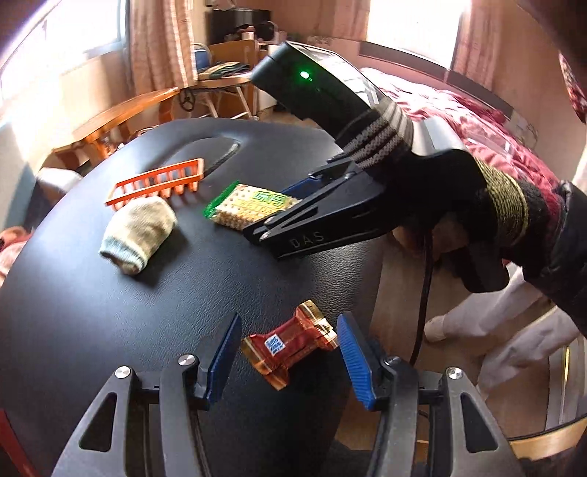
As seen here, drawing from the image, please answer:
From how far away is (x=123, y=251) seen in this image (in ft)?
0.54

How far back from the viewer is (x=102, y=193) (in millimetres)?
267

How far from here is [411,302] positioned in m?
0.74

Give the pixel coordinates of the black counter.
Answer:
(91, 312)

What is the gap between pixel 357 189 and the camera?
0.10 m

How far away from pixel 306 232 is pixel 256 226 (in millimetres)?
77

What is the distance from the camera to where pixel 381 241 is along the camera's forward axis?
21.8 cm

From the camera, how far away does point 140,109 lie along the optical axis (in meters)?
0.60

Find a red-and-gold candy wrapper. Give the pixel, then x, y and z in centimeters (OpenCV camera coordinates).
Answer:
[289,343], at (0.1, 5.3, 13.2)

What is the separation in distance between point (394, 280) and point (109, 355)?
86.3 centimetres

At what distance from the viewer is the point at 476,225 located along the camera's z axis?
0.08 m

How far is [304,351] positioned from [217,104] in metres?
1.92

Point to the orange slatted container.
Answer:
(158, 183)

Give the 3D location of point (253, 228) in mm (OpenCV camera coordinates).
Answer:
(-29, -24, 187)

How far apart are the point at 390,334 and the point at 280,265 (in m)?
0.64

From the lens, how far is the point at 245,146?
1.106 feet

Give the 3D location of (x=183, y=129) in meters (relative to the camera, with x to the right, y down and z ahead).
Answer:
(-0.234, -0.282, 0.404)

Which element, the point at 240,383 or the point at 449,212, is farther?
the point at 240,383

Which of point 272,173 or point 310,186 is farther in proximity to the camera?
point 272,173

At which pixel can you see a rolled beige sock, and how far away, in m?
[139, 233], 0.175 m

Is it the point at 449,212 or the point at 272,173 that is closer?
the point at 449,212
